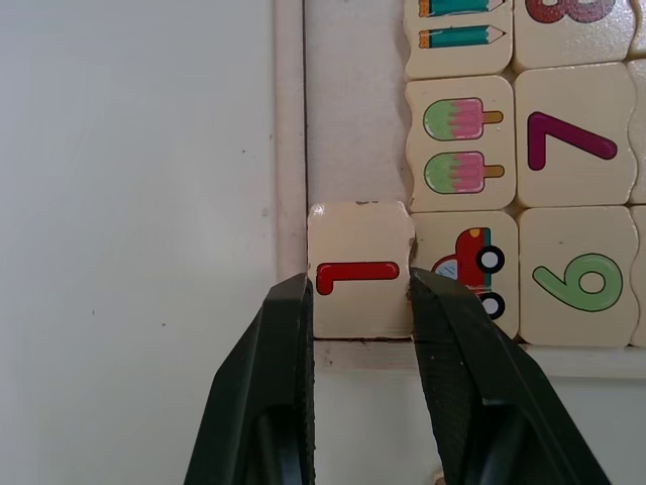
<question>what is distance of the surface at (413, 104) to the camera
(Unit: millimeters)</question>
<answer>About 106 millimeters.</answer>
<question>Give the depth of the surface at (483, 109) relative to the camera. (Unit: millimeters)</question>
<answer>That's 103 millimeters.</answer>
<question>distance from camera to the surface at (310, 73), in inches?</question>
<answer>Approximately 4.5 inches.</answer>
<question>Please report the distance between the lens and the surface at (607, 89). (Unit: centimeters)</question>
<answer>I'd say 9.8 centimeters.</answer>
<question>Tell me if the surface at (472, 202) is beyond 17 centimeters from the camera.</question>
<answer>no</answer>
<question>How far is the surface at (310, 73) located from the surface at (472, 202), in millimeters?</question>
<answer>~58 millimeters</answer>
